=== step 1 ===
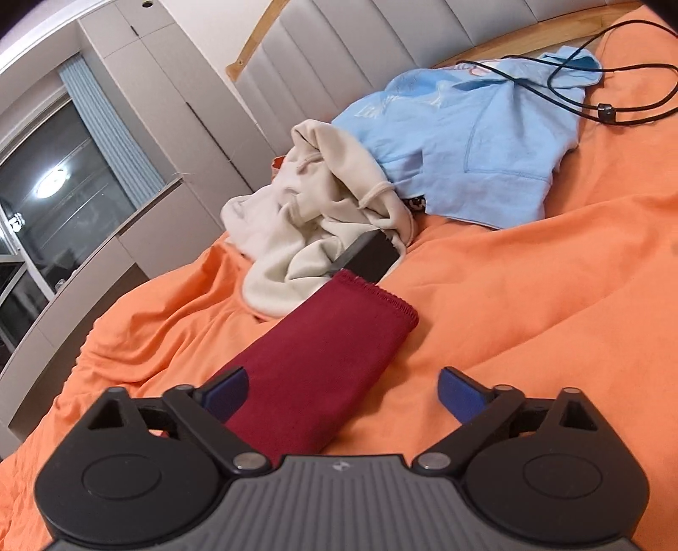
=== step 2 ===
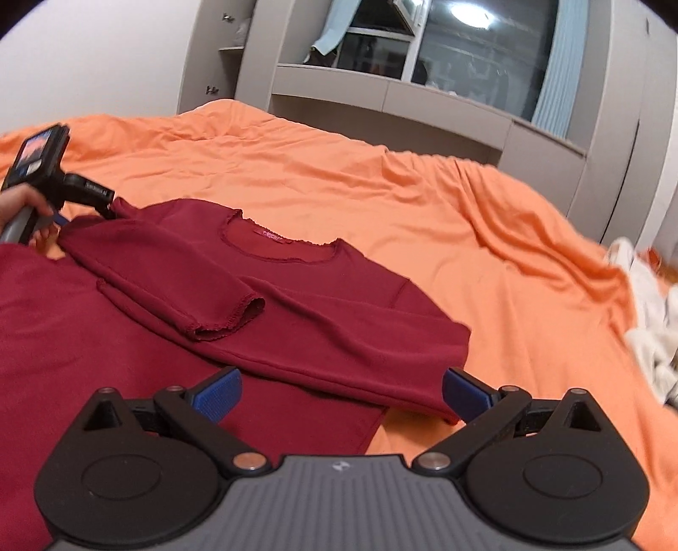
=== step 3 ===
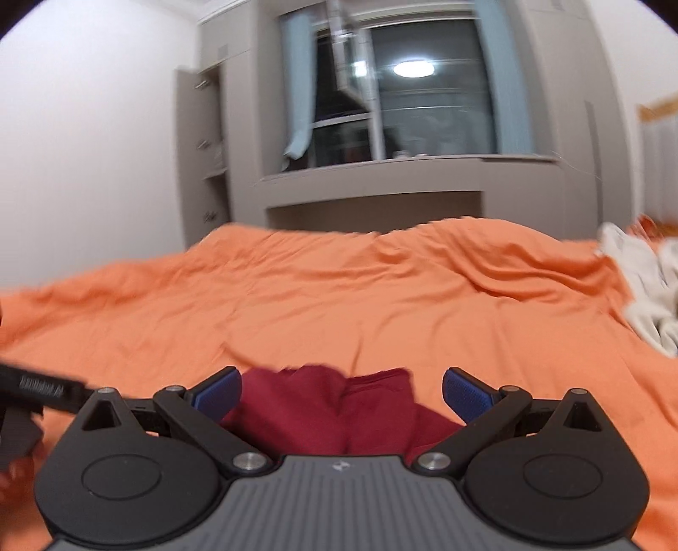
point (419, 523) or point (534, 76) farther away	point (534, 76)
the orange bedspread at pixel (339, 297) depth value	74.5 cm
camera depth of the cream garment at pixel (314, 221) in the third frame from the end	38.5 cm
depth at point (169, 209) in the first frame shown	142.2 cm
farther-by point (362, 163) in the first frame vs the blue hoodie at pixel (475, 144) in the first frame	9.3 cm
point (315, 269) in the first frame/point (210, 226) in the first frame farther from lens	point (210, 226) in the first frame
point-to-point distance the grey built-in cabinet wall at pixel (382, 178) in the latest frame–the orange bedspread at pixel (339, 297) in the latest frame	120.2 cm
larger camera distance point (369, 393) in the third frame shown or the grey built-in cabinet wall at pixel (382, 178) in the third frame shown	the grey built-in cabinet wall at pixel (382, 178) in the third frame shown
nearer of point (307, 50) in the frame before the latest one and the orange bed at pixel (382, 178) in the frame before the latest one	the orange bed at pixel (382, 178) in the frame before the latest one
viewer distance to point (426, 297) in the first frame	18.7 cm
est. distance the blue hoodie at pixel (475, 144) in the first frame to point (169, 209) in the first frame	160.6 cm
